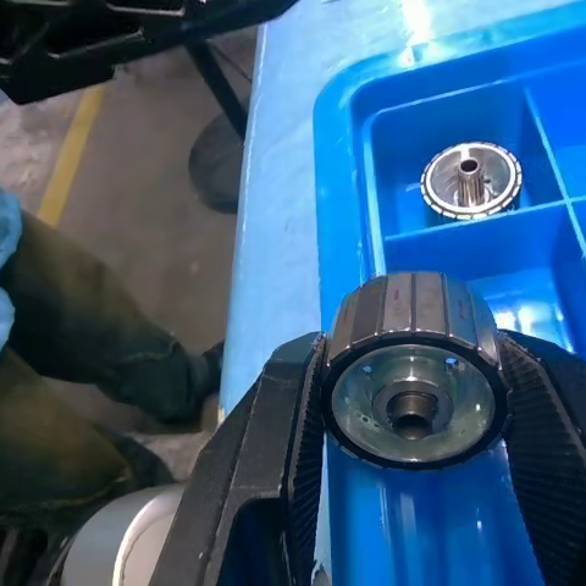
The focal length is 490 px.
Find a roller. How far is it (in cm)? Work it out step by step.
Position in the image: (471, 180)
Opposite edges: (422, 194), (519, 166)
Span in pixels = √((519 - 422)² + (194 - 166)²) = 101 px
Actual span ≈ 3.3 cm
Distance = focal length × actual span / span in pixels = 490 × 3.3 / 101 = 16.0 cm
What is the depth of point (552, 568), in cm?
7.1
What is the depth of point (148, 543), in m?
0.258
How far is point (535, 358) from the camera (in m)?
0.081
